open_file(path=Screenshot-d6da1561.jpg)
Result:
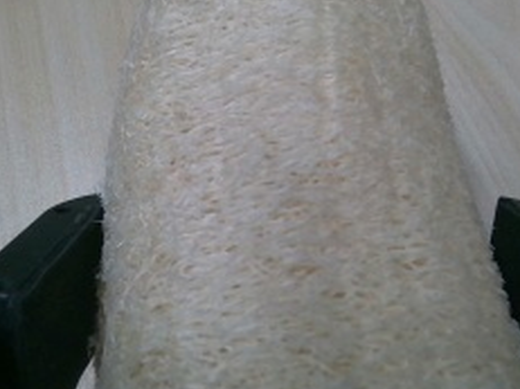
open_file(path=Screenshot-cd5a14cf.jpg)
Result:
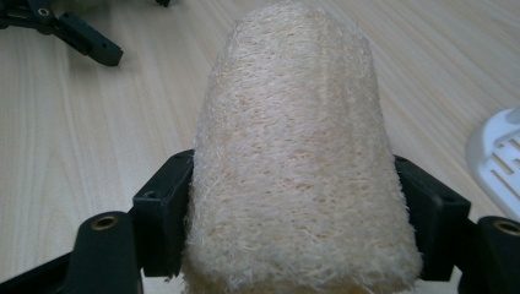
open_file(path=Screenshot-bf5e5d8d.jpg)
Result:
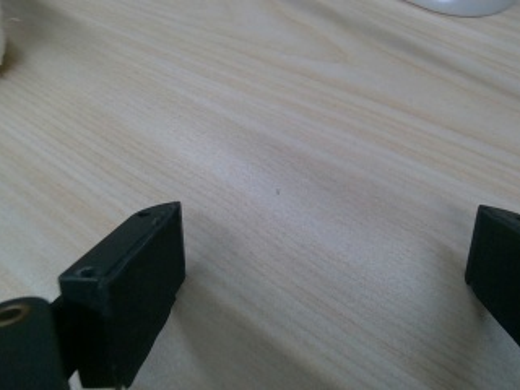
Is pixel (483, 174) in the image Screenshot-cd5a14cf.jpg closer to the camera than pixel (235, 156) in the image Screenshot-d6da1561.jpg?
nope

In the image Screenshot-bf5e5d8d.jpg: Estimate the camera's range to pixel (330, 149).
around 12.1 cm

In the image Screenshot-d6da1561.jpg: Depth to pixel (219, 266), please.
around 5.7 cm

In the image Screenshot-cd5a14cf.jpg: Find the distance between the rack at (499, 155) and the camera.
around 15.7 cm

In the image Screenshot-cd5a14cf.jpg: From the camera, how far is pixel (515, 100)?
around 18.0 cm

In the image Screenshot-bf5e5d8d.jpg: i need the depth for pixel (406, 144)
around 12.0 cm

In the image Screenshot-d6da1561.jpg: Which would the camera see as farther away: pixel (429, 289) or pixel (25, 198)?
pixel (25, 198)

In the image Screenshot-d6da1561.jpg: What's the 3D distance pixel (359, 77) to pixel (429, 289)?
around 3.0 cm

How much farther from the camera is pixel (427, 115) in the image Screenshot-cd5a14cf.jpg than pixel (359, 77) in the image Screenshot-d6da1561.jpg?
10.8 cm

